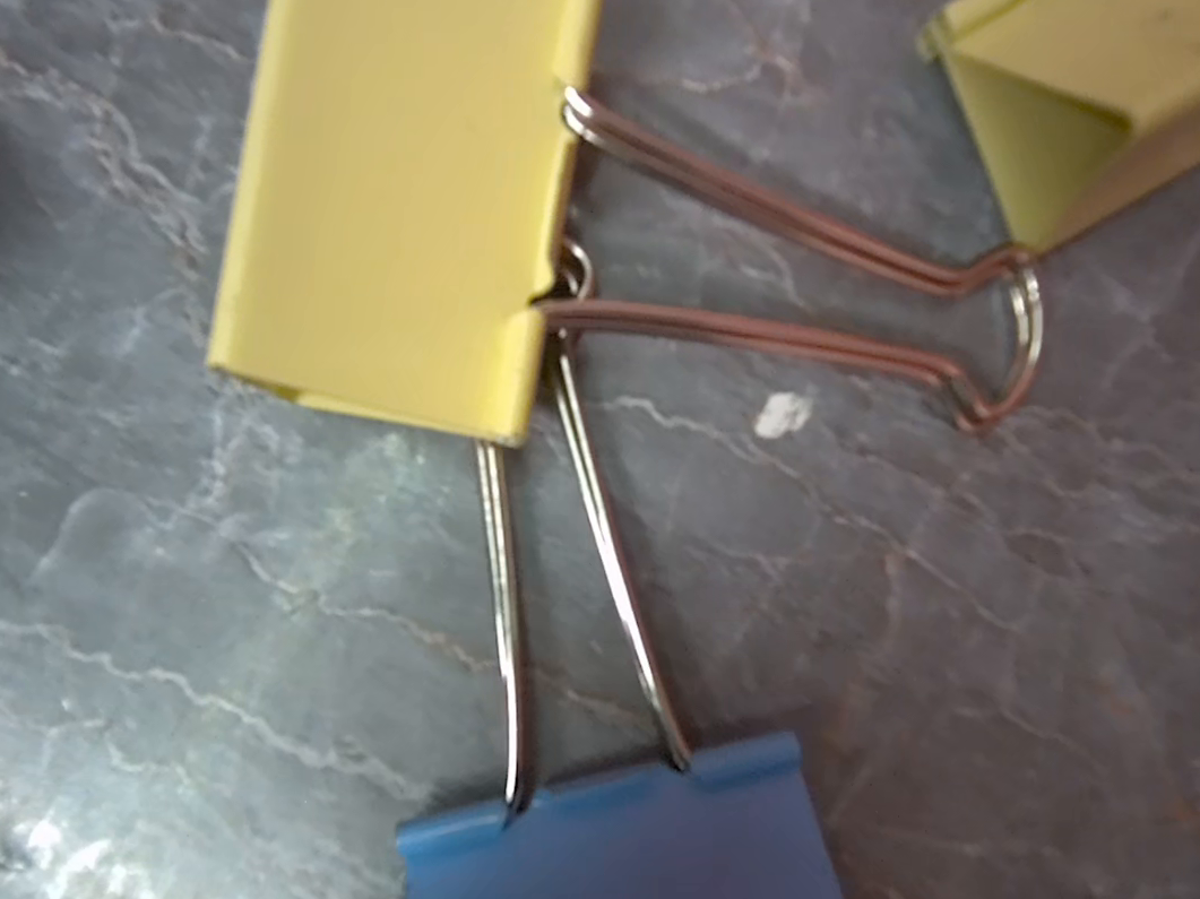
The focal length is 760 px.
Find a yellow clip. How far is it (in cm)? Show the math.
Position in the image: (403, 156)
Edge pixels: (247, 119), (570, 173)
Span in pixels = sqrt((570 - 247)**2 + (173 - 119)**2) = 327 px
True span ~ 3.4 cm
Distance from the camera = focal length * true span / span in pixels = 760 * 3.4 / 327 = 7.9 cm
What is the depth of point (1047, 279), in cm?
10.5
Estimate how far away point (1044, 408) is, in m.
0.105
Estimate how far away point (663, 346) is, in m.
0.102
